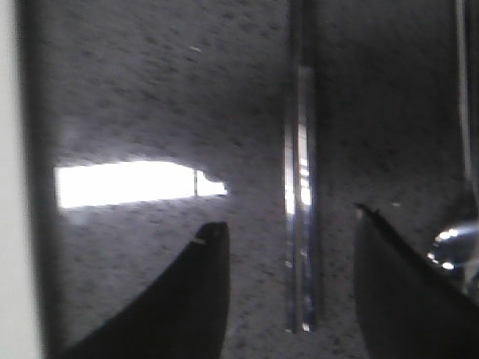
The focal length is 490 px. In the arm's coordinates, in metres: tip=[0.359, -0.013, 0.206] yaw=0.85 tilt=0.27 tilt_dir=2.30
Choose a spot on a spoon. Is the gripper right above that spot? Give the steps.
Spoon: pixel (472, 249)
Where the gripper would land: (288, 179)
Offset right in the image ≈ 0.079 m
Offset up in the image ≈ -0.033 m
Image right, in the arm's axes = (cos(yaw), sin(yaw)) = (cos(0.85), sin(0.85)) = (0.660, 0.751)
Image up, in the arm's axes = (-sin(yaw), cos(yaw)) = (-0.751, 0.660)
Move = offset right × image right + offset up × image up = 0.079 × (0.660, 0.751) + (-0.033) × (-0.751, 0.660) = (0.077, 0.038) m
Goal = tip + move = (0.359, -0.013) + (0.077, 0.038) = (0.436, 0.025) m
Length of the move = √(0.077² + 0.038²) = 0.086 m
Lined up (within 0.02 m)? 0.086 ≥ 0.02, so no
